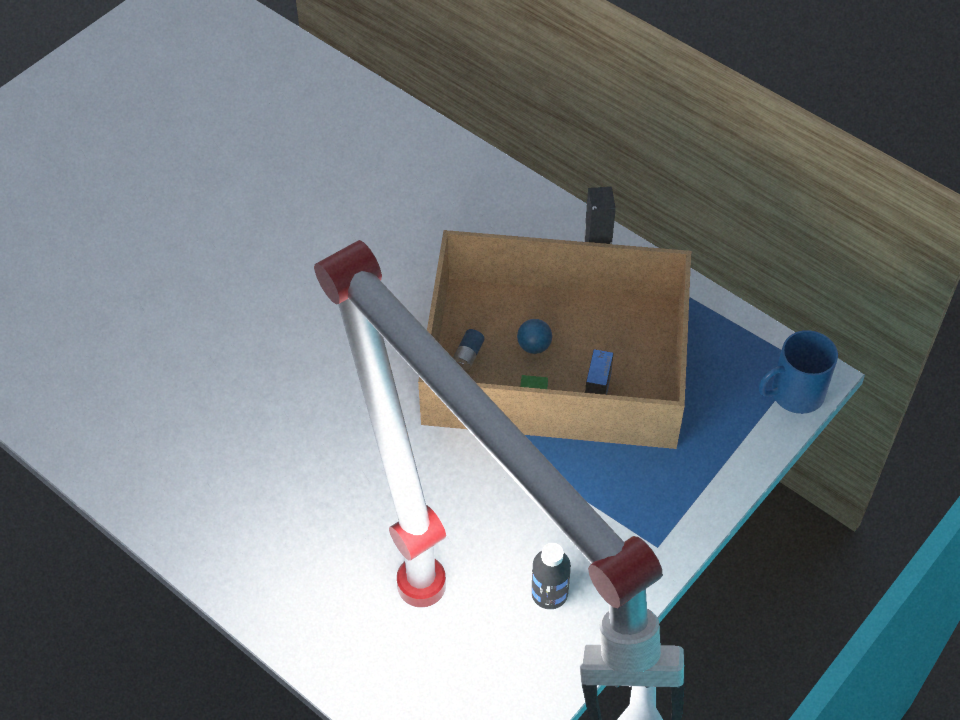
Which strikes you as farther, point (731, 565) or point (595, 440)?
point (731, 565)

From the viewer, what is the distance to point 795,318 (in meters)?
2.947

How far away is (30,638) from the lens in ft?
10.366

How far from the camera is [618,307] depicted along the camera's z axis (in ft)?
8.286

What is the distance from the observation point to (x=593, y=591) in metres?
2.229

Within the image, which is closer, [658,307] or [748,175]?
[658,307]

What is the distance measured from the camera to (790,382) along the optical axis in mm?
2354

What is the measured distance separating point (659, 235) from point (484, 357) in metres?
0.739

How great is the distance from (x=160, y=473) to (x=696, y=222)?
1.182 m

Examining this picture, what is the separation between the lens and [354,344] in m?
1.833

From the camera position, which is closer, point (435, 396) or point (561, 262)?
point (435, 396)

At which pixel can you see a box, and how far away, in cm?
(599, 372), 237.2 cm

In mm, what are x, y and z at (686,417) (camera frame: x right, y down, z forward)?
(325, 91, 2403)

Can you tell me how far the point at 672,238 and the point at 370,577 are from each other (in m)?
1.121

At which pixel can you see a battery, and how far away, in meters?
(468, 348), 2.439 meters

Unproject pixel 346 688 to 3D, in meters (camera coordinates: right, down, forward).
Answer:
(-0.188, 0.461, 2.144)

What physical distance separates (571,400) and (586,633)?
1.140 ft

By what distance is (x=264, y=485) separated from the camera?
2336 mm

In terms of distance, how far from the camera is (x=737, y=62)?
412.7 centimetres
